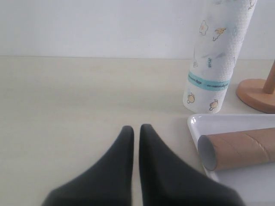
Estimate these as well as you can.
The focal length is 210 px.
Prompt: Relative to the gripper, where exactly is the paper towel roll near column 217, row 56: left/right, above/below, ahead/behind?
Response: Right by 0.139 m / up by 0.002 m / forward by 0.271 m

